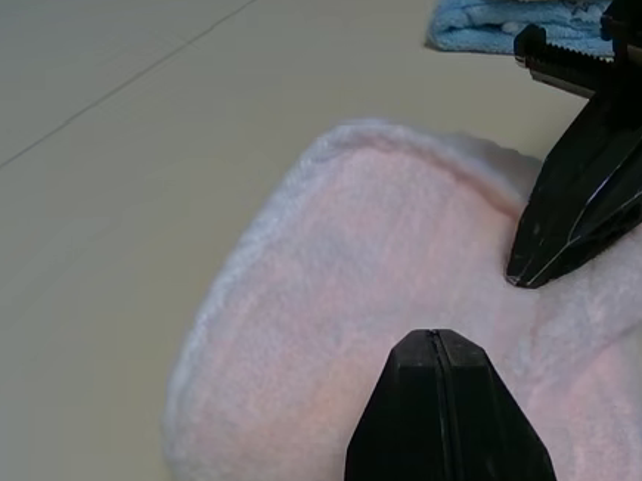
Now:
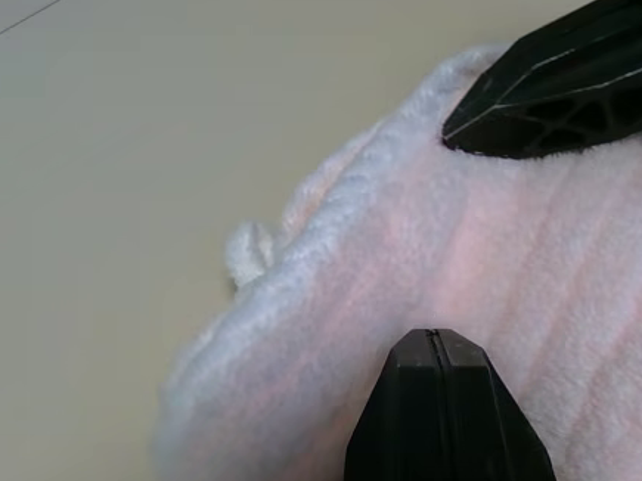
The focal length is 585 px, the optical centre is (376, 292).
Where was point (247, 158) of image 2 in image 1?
[216, 240]
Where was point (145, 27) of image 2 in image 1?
[110, 153]
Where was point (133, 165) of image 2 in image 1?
[123, 257]
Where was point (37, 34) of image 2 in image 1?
[16, 168]
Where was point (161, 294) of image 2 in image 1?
[167, 345]
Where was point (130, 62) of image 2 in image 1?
[103, 181]
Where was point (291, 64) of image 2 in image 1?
[238, 169]
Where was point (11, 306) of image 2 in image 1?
[41, 373]
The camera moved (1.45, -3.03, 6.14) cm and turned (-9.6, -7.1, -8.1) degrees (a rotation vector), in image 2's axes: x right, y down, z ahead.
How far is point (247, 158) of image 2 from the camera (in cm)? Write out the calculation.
In image 1: (216, 240)
Lens distortion: small
Corrected for the turn = (216, 240) rotated by (9.6, 7.1, 8.1) degrees = (304, 124)
Shift in x = 304 - 247 = 57 px
Pixels from centre = 304 - 376 = -72 px
Depth = (focal length × move right - pixels from centre × move ahead) / shift = (585 × 1.45 - (-72) × 6.14) / 57 = (848.25 - (-442.08)) / 57 = 1290.33 / 57 = 22.6 cm
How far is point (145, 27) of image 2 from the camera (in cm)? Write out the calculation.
In image 1: (110, 153)
Lens distortion: small
Corrected for the turn = (110, 153) rotated by (9.6, 7.1, 8.1) degrees = (209, 21)
Shift in x = 209 - 145 = 64 px
Pixels from centre = 209 - 376 = -167 px
Depth = (focal length × move right - pixels from centre × move ahead) / shift = (585 × 1.45 - (-167) × 6.14) / 64 = (848.25 - (-1025.38)) / 64 = 1873.63 / 64 = 29.3 cm
